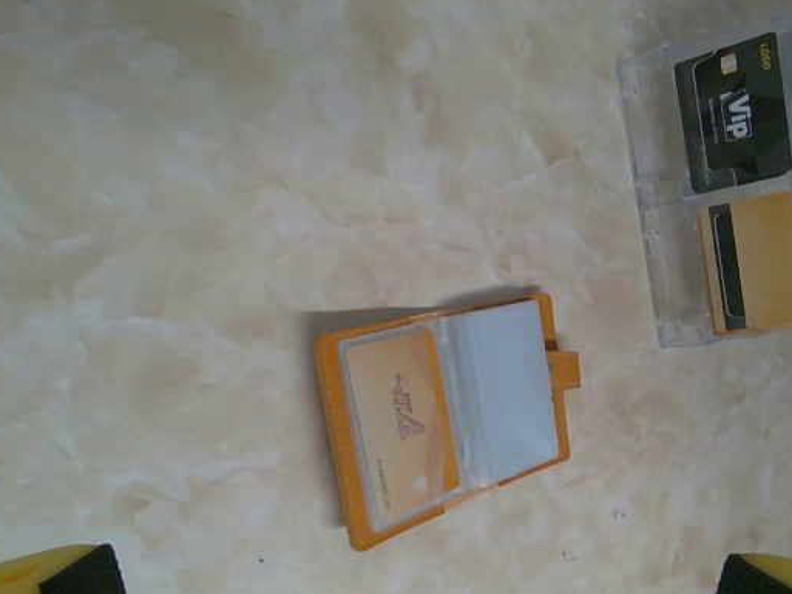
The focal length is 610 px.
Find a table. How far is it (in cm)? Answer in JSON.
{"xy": [162, 215], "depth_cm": 25.5}
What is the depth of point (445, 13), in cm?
33.3
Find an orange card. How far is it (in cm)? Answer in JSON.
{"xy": [402, 432], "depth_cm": 30.2}
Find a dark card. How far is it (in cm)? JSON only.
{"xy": [735, 114], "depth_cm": 38.6}
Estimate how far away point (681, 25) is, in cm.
44.8
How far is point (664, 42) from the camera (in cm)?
43.6
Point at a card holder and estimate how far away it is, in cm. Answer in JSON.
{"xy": [341, 446], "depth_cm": 28.1}
